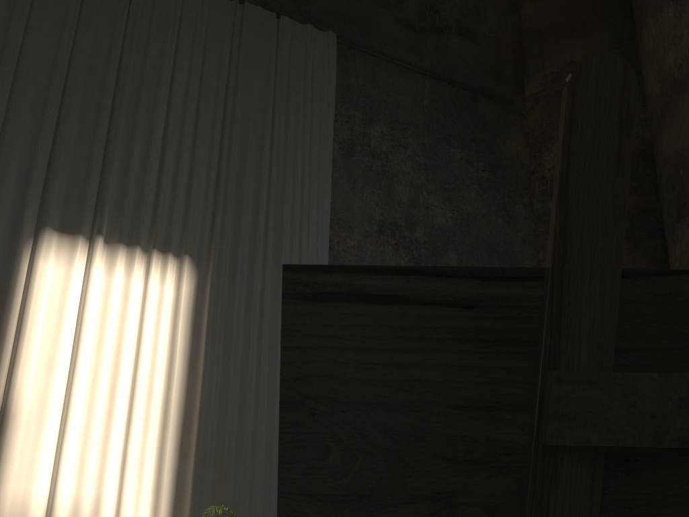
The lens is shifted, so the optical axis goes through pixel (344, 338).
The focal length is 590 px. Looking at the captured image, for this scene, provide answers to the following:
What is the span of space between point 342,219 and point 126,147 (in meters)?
3.07

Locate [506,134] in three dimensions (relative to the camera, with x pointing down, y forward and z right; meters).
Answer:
(-3.68, 10.68, 2.94)

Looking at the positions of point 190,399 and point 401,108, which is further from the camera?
point 401,108

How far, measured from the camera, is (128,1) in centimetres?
797

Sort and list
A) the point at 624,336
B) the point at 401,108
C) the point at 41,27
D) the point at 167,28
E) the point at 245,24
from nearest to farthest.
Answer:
the point at 624,336 → the point at 41,27 → the point at 167,28 → the point at 245,24 → the point at 401,108

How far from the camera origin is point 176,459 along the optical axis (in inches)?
267

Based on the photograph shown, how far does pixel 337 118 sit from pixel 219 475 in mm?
5661

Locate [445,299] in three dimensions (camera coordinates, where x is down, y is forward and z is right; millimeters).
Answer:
(-26, 405, 69)

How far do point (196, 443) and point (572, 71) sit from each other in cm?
681

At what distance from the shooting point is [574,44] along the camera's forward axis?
1093cm

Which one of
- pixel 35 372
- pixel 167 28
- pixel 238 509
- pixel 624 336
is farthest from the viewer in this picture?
pixel 167 28

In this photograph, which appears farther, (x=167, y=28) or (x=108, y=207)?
(x=167, y=28)

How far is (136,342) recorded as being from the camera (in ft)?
22.8

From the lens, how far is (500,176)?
407 inches

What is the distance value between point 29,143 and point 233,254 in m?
2.66

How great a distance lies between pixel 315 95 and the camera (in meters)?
8.91

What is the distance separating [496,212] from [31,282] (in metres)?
7.17

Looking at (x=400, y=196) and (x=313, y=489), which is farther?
(x=400, y=196)

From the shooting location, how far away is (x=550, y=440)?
377mm

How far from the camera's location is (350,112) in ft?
30.5

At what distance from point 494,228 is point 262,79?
173 inches

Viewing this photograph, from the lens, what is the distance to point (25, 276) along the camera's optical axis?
664 centimetres

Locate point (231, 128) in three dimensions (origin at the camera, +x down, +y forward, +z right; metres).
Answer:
(-2.88, 8.14, -1.55)
